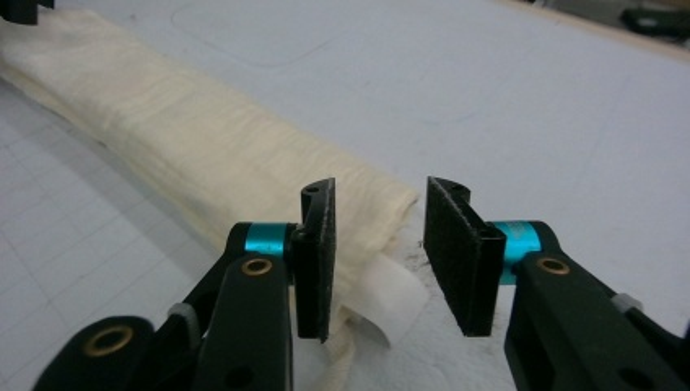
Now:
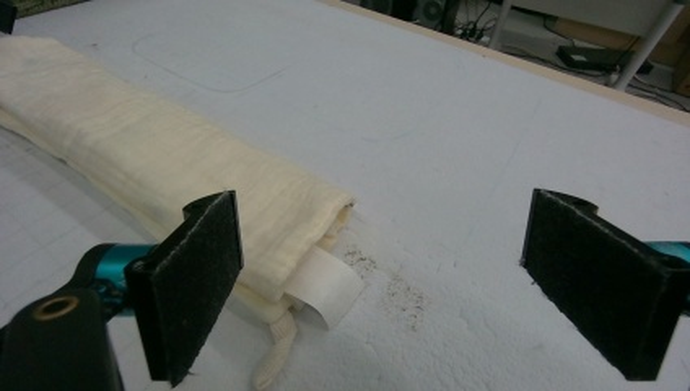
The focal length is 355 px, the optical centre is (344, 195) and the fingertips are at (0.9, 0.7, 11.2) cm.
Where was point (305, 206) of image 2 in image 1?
[364, 204]
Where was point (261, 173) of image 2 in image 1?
[312, 163]
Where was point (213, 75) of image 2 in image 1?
[255, 48]
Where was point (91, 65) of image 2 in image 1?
[130, 39]
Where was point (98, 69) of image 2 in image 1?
[136, 43]
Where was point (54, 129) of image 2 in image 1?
[93, 110]
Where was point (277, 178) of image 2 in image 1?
[331, 169]
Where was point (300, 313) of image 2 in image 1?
[358, 328]
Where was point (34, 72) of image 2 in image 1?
[73, 48]
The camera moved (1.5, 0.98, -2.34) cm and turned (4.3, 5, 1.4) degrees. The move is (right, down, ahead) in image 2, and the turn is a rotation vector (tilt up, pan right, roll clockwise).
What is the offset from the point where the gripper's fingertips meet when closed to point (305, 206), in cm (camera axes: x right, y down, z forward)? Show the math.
Same point in image 1: (364, 204)
Lens distortion: small
Without the rotation = (364, 204) rotated by (-4.3, -5, -1.4) degrees = (334, 231)
Shift in x = 334 - 305 = 29 px
Pixels from centre = 334 - 344 = -10 px
Depth = (focal length * move right - pixels from centre * move ahead) / shift = (355 * 1.5 - (-10) * (-2.34)) / 29 = (532.5 - 23.4) / 29 = 509.1 / 29 = 17.6 cm
Right of the camera = (x - centre x) * depth / focal length = (305 - 344) * 17.6 / 355 = -1.9 cm
Down from the camera = (y - centre y) * depth / focal length = (206 - 195) * 17.6 / 355 = 0.5 cm
From the fingertips = (right, down, depth) - fingertips = (-1.9, 0.5, 17.6) - (0.9, 0.7, 11.2) = (-2.8, -0.2, 6.4) cm
If I closed now, would that point be between the fingertips? no
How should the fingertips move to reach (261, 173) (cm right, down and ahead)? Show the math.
Same point in image 1: (312, 163)
Lens distortion: small
Without the rotation = (312, 163) rotated by (-4.3, -5, -1.4) degrees = (280, 191)
Shift in x = 280 - 261 = 19 px
Pixels from centre = 280 - 344 = -64 px
Depth = (focal length * move right - pixels from centre * move ahead) / shift = (355 * 1.5 - (-64) * (-2.34)) / 19 = (532.5 - 149.76) / 19 = 382.74 / 19 = 20.1 cm
Right of the camera = (x - centre x) * depth / focal length = (261 - 344) * 20.1 / 355 = -4.7 cm
Down from the camera = (y - centre y) * depth / focal length = (173 - 195) * 20.1 / 355 = -1.2 cm
From the fingertips = (right, down, depth) - fingertips = (-4.7, -1.2, 20.1) - (0.9, 0.7, 11.2) = (-5.6, -1.9, 8.9) cm
If I closed now, would that point be between the fingertips? no
